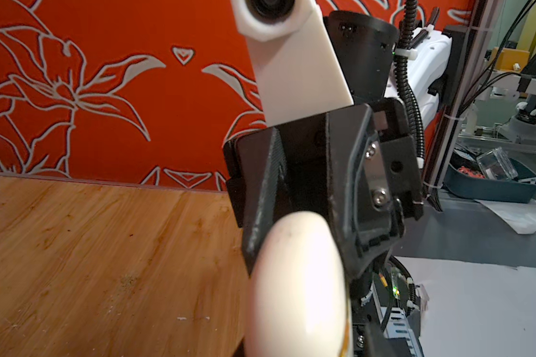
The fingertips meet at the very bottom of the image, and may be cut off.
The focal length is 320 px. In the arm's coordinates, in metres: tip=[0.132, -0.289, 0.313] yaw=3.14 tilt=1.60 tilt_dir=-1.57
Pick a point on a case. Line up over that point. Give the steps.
Case: at (298, 305)
Spot straight below the gripper: (309, 341)
Error right in the picture ≈ -0.005 m
Error up in the picture ≈ -0.012 m, after correcting for the viewing angle (in raw pixels, the point is above the landing spot)
Picture right, in the arm's axes = (cos(yaw), sin(yaw)) = (cos(3.14), sin(3.14)) = (-1.000, 0.002)
Picture up, in the arm's axes = (-sin(yaw), cos(yaw)) = (-0.002, -1.000)
Move = error right × picture right + error up × picture up = -0.005 × (-1.000, 0.002) + (-0.012) × (-0.002, -1.000) = (0.005, 0.012) m
New position = tip + move = (0.132, -0.289) + (0.005, 0.012) = (0.137, -0.277) m
Distance to move = √(0.005² + 0.012²) = 0.013 m
Already lined up (within 0.02 m)? 0.013 < 0.02, so yes
